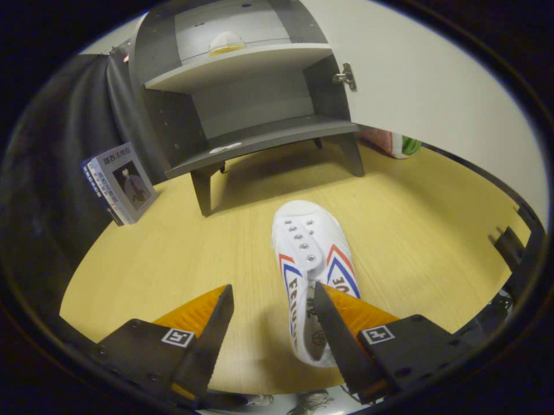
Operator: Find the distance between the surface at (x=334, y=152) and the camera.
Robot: around 50.3 cm
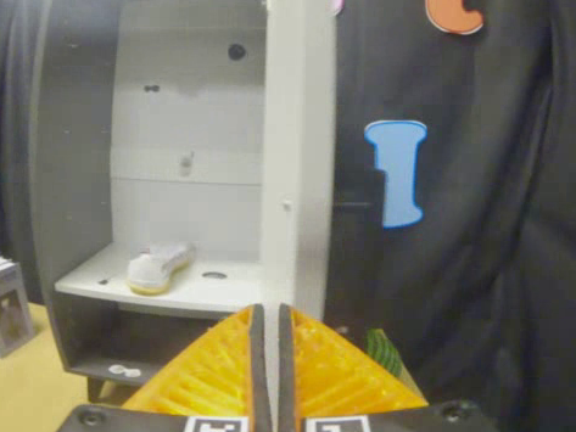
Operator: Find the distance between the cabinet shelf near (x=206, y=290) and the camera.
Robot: around 61.1 cm
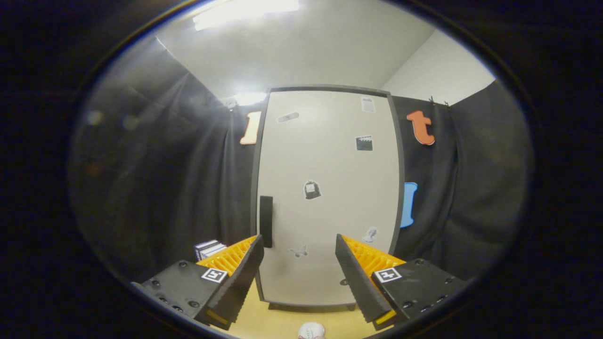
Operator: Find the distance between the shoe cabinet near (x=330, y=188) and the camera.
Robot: around 33.3 cm
